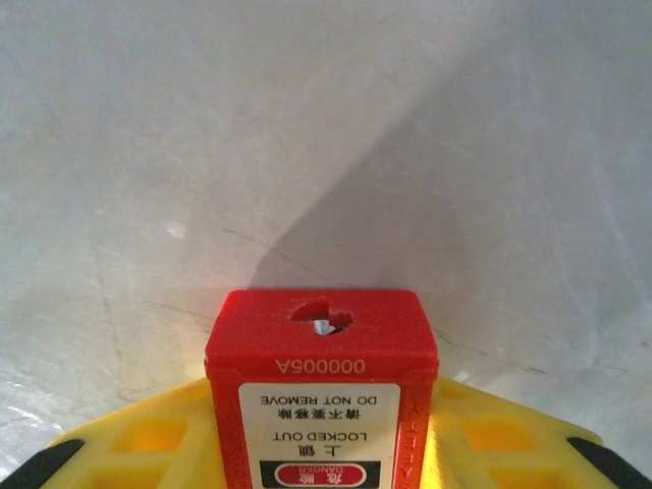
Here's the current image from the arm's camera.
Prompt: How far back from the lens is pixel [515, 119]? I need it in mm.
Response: 69

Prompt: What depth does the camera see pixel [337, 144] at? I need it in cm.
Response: 7.1

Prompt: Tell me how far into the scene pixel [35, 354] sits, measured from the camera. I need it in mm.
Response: 90

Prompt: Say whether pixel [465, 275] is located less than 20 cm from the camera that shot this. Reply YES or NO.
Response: YES.

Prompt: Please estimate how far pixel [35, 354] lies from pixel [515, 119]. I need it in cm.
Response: 11.1

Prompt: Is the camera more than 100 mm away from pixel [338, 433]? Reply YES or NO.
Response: NO.

